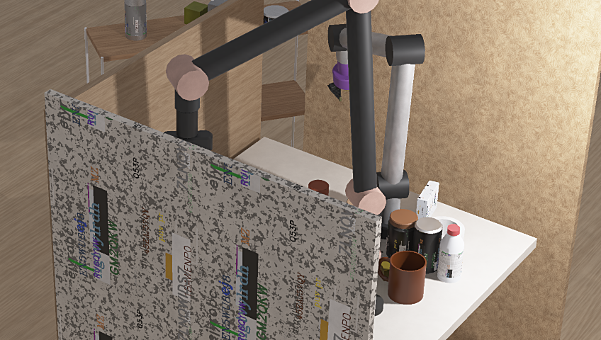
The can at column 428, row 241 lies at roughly 367 cm from the camera.
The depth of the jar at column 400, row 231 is 371 cm.
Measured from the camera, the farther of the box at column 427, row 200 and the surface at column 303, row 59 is the surface at column 303, row 59.
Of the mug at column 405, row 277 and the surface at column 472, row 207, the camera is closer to the mug at column 405, row 277.
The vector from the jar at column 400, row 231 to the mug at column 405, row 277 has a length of 16 cm.
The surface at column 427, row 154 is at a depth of 423 cm.
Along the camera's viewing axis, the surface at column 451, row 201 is 425 cm out.
